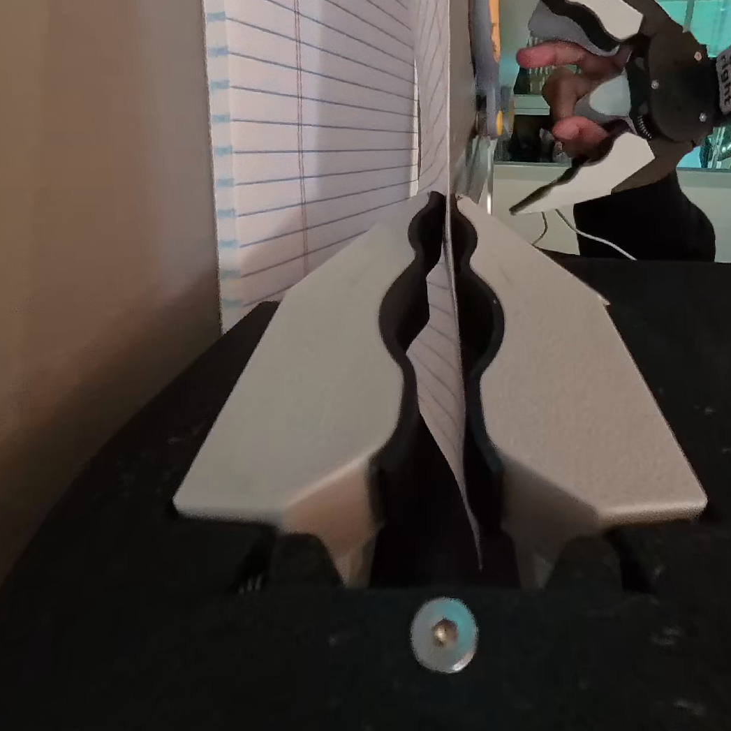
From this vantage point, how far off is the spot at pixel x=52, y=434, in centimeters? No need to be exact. 9cm
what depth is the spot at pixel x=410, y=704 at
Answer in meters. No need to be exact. 0.05m
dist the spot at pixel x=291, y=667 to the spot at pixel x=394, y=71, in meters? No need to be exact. 0.17m
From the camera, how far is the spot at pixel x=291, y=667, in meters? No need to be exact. 0.06m
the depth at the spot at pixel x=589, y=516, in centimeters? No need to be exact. 7cm
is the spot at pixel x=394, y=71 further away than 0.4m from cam no
